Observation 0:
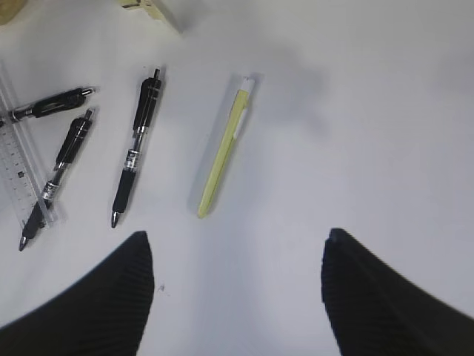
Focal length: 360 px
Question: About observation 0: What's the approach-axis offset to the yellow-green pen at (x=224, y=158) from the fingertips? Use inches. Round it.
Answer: 7

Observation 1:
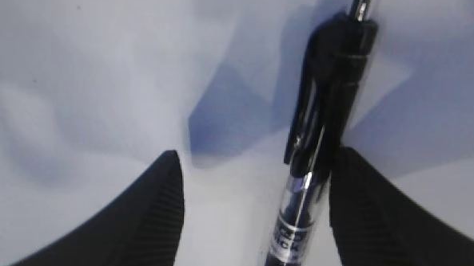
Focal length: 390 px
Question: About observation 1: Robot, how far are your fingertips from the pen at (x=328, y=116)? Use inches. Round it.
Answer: 1

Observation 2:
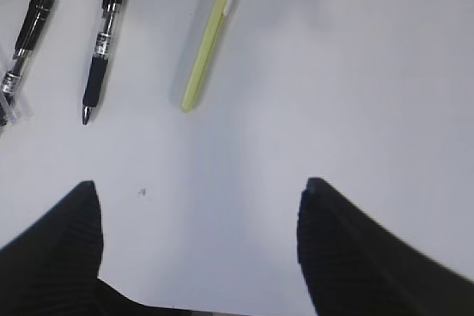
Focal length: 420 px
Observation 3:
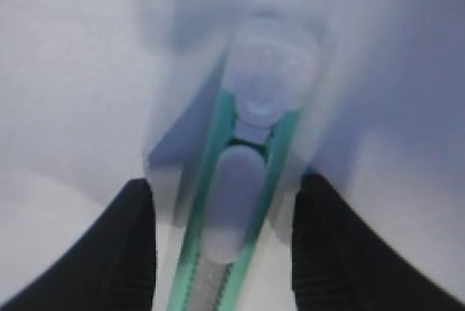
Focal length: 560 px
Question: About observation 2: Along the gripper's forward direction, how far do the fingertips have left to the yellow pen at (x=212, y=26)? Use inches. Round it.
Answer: 8

